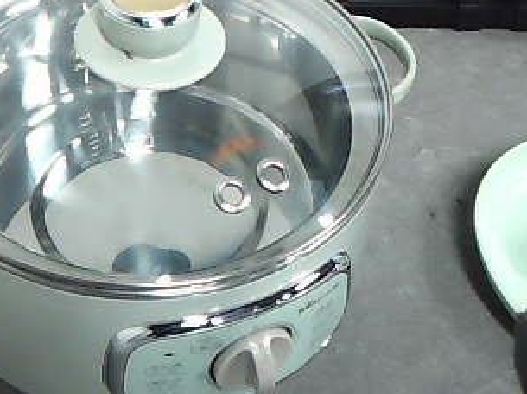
For the knob at pixel [251, 363], the width is 37 millimetres.
From where the picture was taken, the knob at pixel [251, 363] is about 343 millimetres away.
